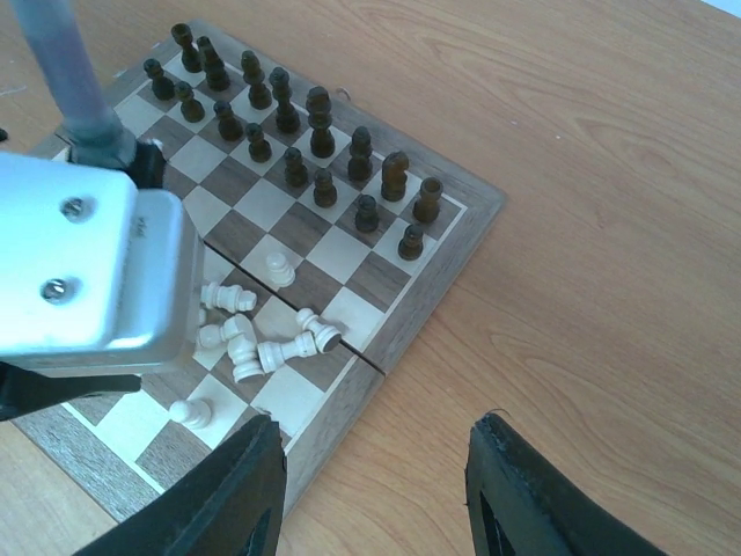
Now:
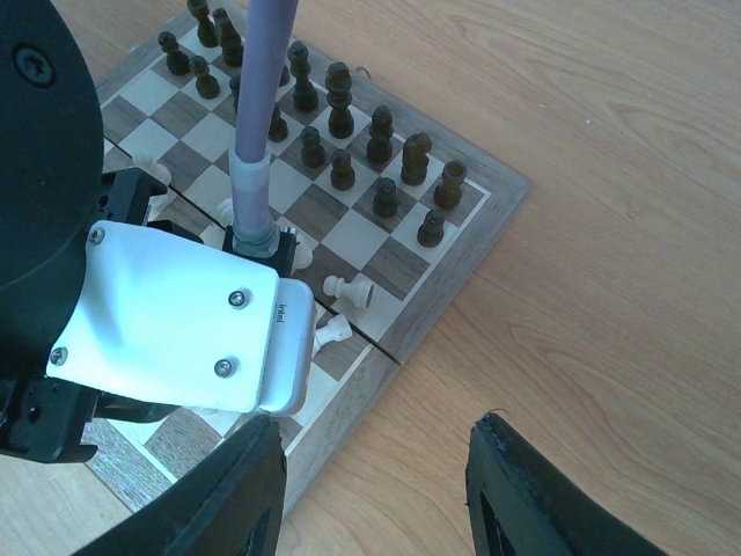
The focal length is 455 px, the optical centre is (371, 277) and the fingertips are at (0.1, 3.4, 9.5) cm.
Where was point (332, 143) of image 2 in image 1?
[315, 162]
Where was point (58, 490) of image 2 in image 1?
[49, 510]
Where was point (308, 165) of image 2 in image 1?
[291, 184]
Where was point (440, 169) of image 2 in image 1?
[418, 185]
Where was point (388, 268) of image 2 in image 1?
[370, 281]
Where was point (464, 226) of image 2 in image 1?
[443, 239]
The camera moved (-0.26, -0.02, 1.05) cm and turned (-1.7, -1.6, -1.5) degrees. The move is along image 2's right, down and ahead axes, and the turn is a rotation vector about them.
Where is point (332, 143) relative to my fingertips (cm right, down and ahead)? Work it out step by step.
Same point in image 1: (315, 162)
Lens distortion: small
Without the rotation = (315, 162) rotated by (1.7, 1.6, 1.5) degrees = (331, 147)
Shift in y = 147 − 143 = 4 px, too small to triangulate
Depth ≈ 30.1 cm
Right of the camera = (x − centre x) × depth ÷ focal length = (332 − 371) × 30.1 ÷ 455 = -2.6 cm
Down from the camera = (y − centre y) × depth ÷ focal length = (143 − 277) × 30.1 ÷ 455 = -8.9 cm
Offset = (right, down, depth) − fingertips = (-2.6, -8.9, 30.1) − (0.1, 3.4, 9.5) = (-2.7, -12.3, 20.6) cm
Would closing now pinch that exact spot? no
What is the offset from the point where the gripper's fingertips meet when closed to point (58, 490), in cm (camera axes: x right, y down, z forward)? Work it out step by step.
Same point in image 1: (49, 510)
Lens distortion: small
Without the rotation = (49, 510) rotated by (1.7, 1.6, 1.5) degrees = (66, 481)
Shift in y = 481 − 490 = -9 px, too small to triangulate
Depth ≈ 25.3 cm
Right of the camera ≈ -17.6 cm
Down from the camera ≈ 12.0 cm
Offset = (right, down, depth) − fingertips = (-17.6, 12.0, 25.3) − (0.1, 3.4, 9.5) = (-17.7, 8.6, 15.8) cm
Would closing now pinch that exact spot? no
